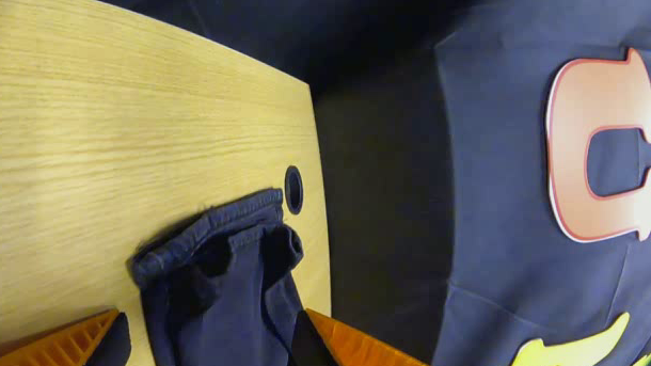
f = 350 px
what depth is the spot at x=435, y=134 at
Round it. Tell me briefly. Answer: The camera sees the spot at x=435, y=134 at a depth of 43 centimeters.
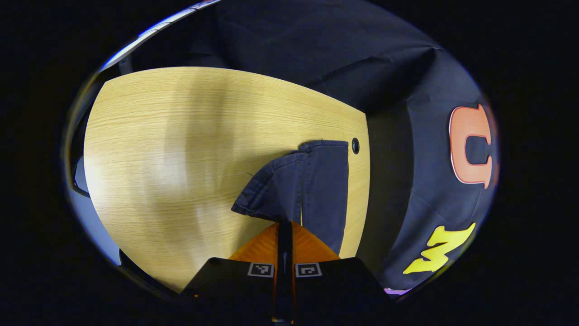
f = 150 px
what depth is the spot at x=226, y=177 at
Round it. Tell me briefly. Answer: The camera sees the spot at x=226, y=177 at a depth of 18 centimeters.
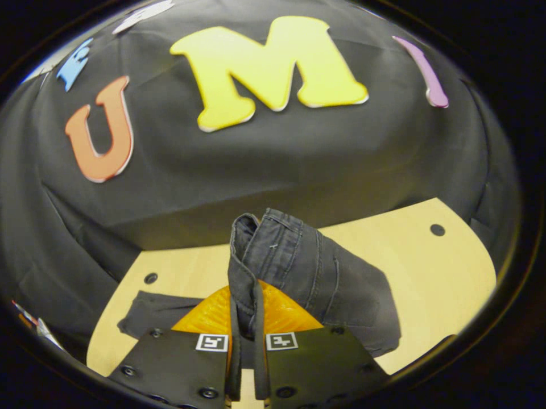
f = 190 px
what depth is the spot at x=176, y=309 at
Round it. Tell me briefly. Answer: The camera sees the spot at x=176, y=309 at a depth of 31 centimeters.
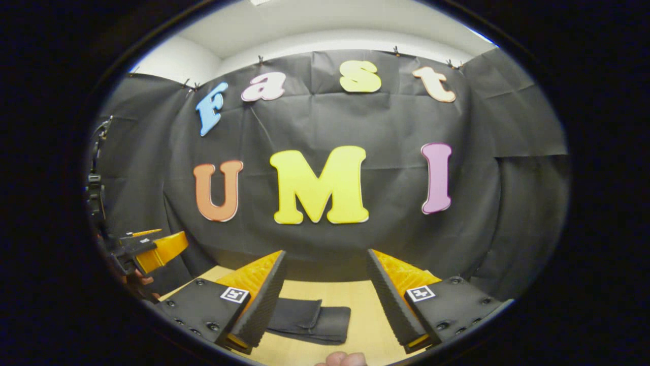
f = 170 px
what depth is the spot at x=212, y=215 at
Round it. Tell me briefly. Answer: The camera sees the spot at x=212, y=215 at a depth of 68 centimeters.
